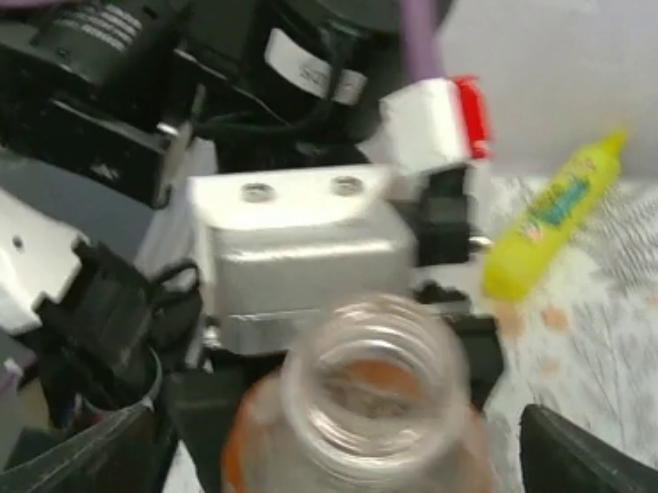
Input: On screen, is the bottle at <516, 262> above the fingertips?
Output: yes
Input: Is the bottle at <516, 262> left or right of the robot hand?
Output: right
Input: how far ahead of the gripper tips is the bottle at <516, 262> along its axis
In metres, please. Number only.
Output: 0.309
